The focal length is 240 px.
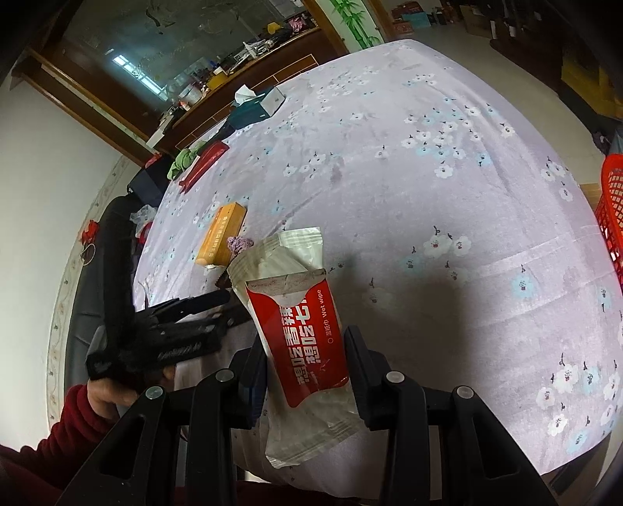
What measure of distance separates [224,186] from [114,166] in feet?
5.523

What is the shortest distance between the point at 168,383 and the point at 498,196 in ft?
1.194

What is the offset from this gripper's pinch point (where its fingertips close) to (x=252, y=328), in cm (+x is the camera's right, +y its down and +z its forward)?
(-6.2, 3.1, 13.2)

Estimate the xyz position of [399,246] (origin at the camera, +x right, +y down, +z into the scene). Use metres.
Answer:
(0.085, -0.020, 0.210)

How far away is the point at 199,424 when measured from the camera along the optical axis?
5.2 centimetres

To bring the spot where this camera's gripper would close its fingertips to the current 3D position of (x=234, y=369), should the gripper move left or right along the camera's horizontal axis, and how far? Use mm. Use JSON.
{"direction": "left", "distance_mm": 29}

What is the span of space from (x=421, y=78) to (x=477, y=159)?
24.8cm

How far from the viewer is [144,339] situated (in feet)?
0.475

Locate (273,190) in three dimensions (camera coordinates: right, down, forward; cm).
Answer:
(-5.1, -11.8, 34.8)

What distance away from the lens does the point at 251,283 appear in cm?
11.0

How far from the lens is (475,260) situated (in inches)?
6.50

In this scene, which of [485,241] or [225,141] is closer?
[485,241]

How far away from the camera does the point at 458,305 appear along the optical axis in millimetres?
161

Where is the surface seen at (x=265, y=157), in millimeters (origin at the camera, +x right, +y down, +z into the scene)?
(-77, -208, 408)

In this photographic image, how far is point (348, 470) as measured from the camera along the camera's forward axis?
14.4cm

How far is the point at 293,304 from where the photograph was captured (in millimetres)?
105

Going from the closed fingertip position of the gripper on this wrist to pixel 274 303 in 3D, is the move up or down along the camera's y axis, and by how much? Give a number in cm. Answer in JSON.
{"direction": "up", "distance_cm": 2.1}

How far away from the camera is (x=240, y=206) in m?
0.353

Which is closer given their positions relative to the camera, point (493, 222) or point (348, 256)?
point (493, 222)

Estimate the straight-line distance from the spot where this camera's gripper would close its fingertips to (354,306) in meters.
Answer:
0.091

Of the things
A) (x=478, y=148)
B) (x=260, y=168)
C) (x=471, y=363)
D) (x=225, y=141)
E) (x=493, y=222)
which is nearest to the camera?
(x=471, y=363)

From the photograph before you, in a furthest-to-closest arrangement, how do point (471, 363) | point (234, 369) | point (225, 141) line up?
point (225, 141) → point (471, 363) → point (234, 369)

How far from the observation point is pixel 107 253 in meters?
0.130

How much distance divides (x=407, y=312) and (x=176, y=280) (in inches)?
15.56

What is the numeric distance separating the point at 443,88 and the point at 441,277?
1.069ft

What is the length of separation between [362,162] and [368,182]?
0.039 meters
